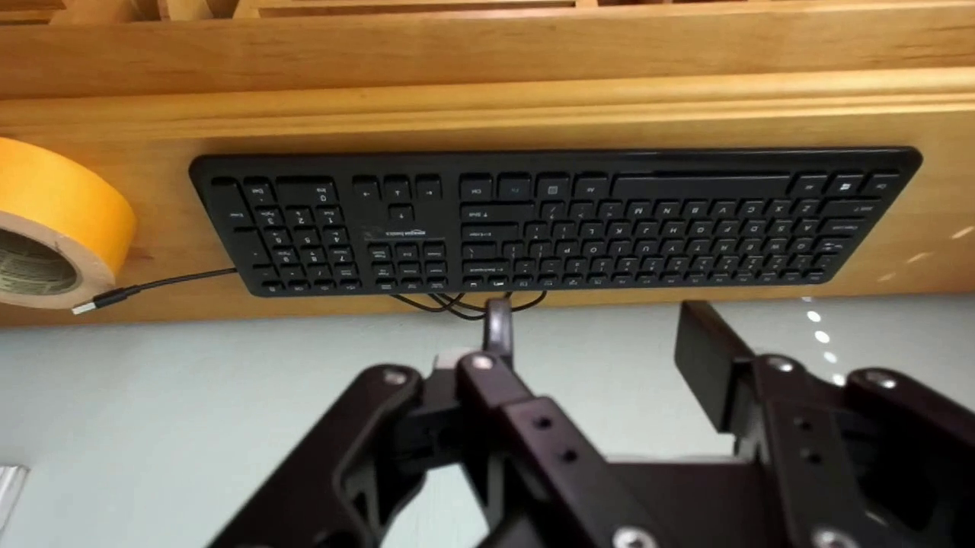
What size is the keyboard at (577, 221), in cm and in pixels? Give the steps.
Actual size ≈ 44.9 cm
Opposite edges: (214, 226), (879, 218)
Apparent size = √((879 − 214)² + (226 − 218)²) = 665 px
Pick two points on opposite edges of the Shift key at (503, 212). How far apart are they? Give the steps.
Actual size ≈ 4.6 cm
Opposite edges: (461, 213), (531, 212)
Apparent size = √((531 − 461)² + (213 − 212)²) = 70 px
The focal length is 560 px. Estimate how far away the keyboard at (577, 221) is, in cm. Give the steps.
Depth = focal length × actual size / apparent size = 560 × 44.9 / 665 = 37.8 cm
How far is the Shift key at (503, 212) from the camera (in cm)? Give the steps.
Depth = focal length × actual size / apparent size = 560 × 4.6 / 70 = 36.8 cm
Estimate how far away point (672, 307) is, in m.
0.542
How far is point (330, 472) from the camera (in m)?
0.090
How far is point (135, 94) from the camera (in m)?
0.348
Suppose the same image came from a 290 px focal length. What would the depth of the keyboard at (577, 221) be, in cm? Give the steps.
Depth = focal length × actual size / apparent size = 290 × 44.9 / 665 = 19.6 cm
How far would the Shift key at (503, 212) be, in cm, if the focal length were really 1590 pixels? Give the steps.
Depth = focal length × actual size / apparent size = 1590 × 4.6 / 70 = 104.5 cm
